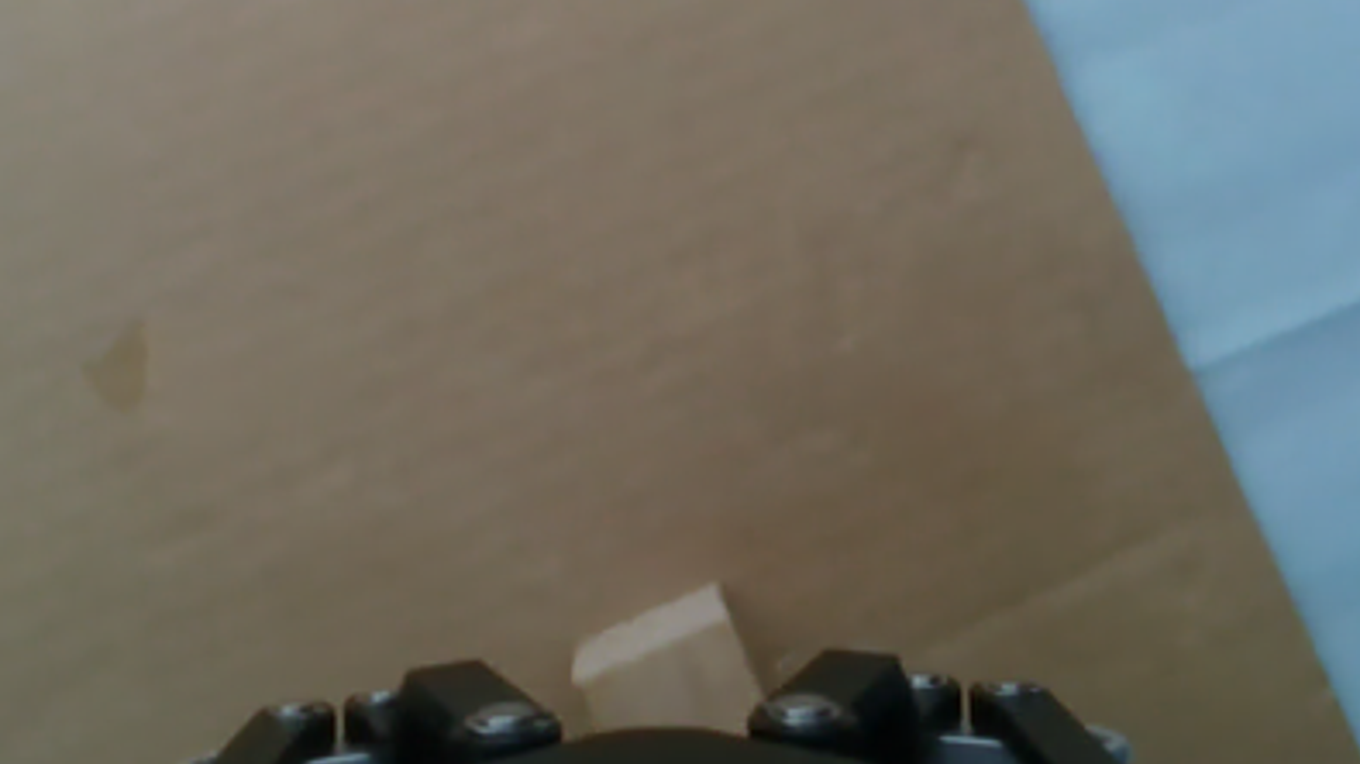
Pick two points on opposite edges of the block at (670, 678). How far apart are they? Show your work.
Actual size ≈ 2.9 cm
Edge pixels: (588, 712), (744, 648)
Apparent size = √((744 - 588)² + (712 - 648)²) = 169 px
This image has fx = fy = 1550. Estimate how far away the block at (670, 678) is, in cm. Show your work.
Depth = focal length · actual size / apparent size = 1550 · 2.9 / 169 = 26.6 cm
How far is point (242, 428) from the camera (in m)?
0.29
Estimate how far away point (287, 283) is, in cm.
29.2
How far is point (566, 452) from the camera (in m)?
0.29
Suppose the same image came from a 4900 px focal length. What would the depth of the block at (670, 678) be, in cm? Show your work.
Depth = focal length · actual size / apparent size = 4900 · 2.9 / 169 = 84.1 cm
